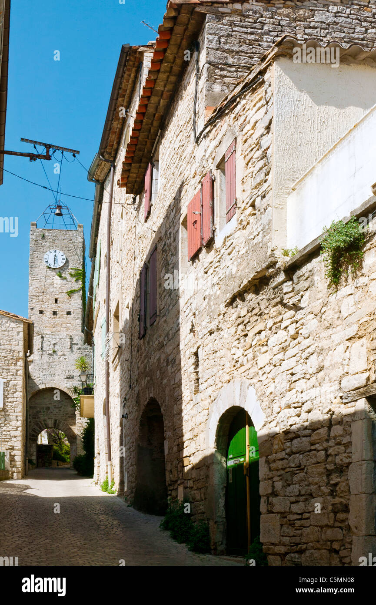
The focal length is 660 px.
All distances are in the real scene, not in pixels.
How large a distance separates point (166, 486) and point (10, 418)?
8565 mm

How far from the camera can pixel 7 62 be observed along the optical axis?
9.84m

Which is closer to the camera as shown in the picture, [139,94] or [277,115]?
[277,115]

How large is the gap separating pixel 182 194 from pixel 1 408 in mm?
11259

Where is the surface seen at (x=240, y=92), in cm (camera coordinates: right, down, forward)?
(57, -230, 723)

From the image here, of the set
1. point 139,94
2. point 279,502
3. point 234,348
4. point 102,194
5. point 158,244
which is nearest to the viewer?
point 279,502

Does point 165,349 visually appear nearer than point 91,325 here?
Yes

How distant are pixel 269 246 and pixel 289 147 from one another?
102 cm

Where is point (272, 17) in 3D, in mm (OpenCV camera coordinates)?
(1177, -3958, 9148)

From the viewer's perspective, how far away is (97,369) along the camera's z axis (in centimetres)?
2128

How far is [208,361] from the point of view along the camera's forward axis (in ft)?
26.3

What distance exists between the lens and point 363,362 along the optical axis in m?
4.86

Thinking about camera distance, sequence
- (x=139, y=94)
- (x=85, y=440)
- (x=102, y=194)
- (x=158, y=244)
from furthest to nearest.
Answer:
(x=85, y=440) > (x=102, y=194) > (x=139, y=94) > (x=158, y=244)

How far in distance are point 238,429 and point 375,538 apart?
2.84m

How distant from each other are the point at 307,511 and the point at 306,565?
425 millimetres

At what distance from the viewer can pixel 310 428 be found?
5.46m

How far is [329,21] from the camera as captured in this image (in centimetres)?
931

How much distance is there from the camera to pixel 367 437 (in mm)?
4695

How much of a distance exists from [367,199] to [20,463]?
618 inches

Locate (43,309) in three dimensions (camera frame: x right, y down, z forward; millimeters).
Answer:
(-7347, 343, 33531)

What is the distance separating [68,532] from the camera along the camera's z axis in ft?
27.6

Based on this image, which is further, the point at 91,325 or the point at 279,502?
the point at 91,325

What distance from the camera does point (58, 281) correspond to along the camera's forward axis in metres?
34.3
